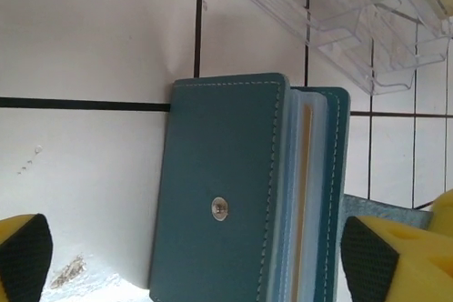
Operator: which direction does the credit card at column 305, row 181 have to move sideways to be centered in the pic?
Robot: left
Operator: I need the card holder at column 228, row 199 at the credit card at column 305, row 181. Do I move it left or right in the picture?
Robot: right
